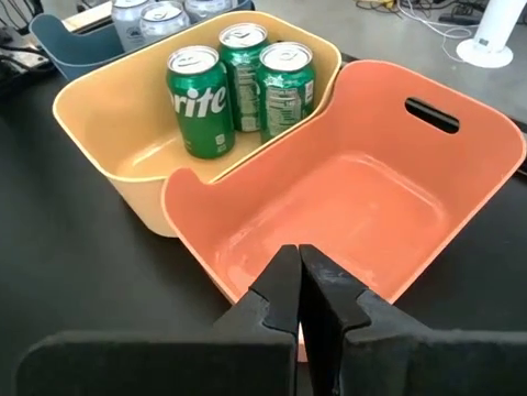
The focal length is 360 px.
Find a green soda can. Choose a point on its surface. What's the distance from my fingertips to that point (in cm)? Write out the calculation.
Where the fingertips would meet: at (297, 260), depth ~ 10.9 cm
Green soda can: at (284, 73), depth ~ 35.6 cm
Forward = object depth - fingertip depth = 35.6 - 10.9 = 24.7 cm
Right of the fingertips ~ 1.2 cm
Down from the fingertips ~ -14.4 cm
Straight-line distance = sqrt(forward**2 + right**2 + down**2) = sqrt(24.7**2 + 1.2**2 + (-14.4)**2) = 28.6 cm
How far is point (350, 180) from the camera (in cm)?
41.4
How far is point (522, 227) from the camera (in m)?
0.370
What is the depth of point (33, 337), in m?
0.325
